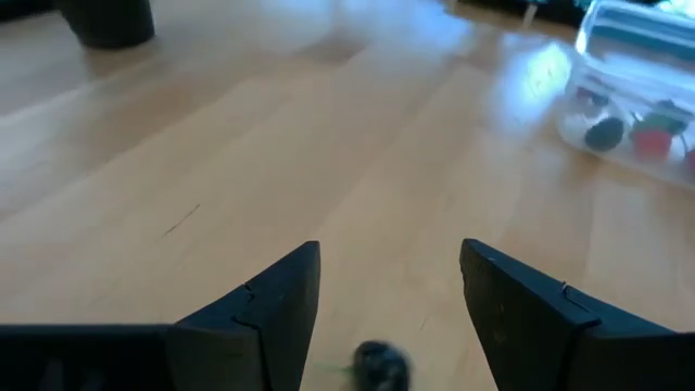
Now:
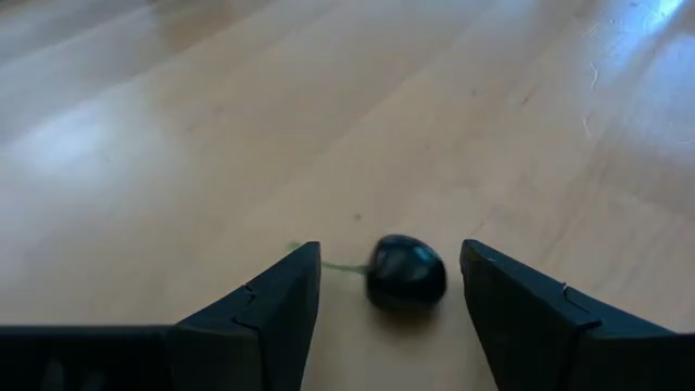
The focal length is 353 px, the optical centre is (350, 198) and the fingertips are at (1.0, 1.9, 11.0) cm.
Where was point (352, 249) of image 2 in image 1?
[336, 349]
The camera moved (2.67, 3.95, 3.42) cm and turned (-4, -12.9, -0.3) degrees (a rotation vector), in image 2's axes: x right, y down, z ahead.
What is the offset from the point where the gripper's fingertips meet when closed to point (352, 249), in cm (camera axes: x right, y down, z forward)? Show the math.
Same point in image 1: (336, 349)
Lens distortion: small
With the camera's turn undone = (336, 349) rotated by (4, 12.9, 0.3) degrees = (415, 323)
Parallax in y = 323 − 249 = 74 px
Pixels from centre = 323 − 198 = 125 px
Depth = (focal length × move down − pixels from centre × move ahead) ÷ parallax = (353 × 3.95 − 125 × 3.42) ÷ 74 = (1394.35 − 427.5) ÷ 74 = 966.85 ÷ 74 = 13.1 cm
Right of the camera = (x − centre x) × depth ÷ focal length = (352 − 350) × 13.1 ÷ 353 = 0.1 cm
Down from the camera = (y − centre y) × depth ÷ focal length = (249 − 198) × 13.1 ÷ 353 = 1.9 cm
From the fingertips = (right, down, depth) − fingertips = (0.1, 1.9, 13.1) − (1.0, 1.9, 11.0) = (-0.9, 0.0, 2.1) cm
Between the fingers? no
